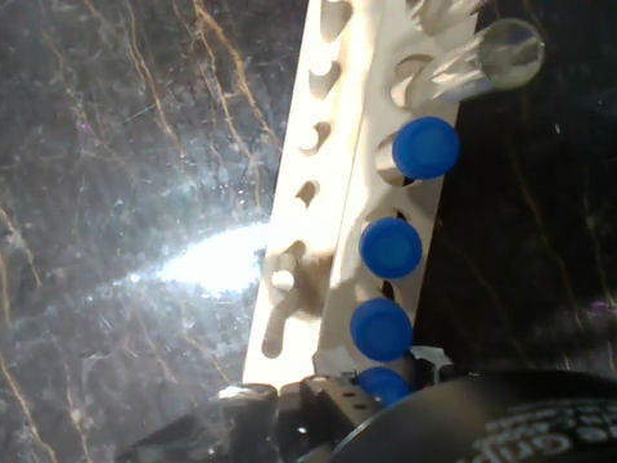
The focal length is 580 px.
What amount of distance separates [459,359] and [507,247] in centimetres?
7.0

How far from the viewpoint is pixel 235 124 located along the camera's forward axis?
327 mm

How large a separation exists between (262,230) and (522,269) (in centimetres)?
15.0

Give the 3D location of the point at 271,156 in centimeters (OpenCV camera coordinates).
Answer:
(-2.1, -4.3, 33.0)

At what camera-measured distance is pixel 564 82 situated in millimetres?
332

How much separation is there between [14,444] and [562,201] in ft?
1.144

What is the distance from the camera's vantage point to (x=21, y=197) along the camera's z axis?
327 millimetres

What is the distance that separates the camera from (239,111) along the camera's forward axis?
1.072ft

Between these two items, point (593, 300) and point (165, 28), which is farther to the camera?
point (593, 300)

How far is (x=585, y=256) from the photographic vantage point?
34.0 centimetres

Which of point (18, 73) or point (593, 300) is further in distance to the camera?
point (593, 300)

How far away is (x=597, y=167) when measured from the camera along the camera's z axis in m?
0.336

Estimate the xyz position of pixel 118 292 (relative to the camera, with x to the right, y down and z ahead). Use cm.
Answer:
(-11.0, 3.6, 33.4)

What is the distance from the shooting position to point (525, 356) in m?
0.344

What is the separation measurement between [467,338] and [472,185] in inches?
3.47

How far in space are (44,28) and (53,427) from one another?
0.230m

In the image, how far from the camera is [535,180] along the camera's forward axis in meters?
0.336

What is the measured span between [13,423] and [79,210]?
134mm

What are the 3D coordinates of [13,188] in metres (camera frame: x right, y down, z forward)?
(-0.169, -0.025, 0.327)

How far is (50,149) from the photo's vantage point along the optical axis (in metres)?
0.326
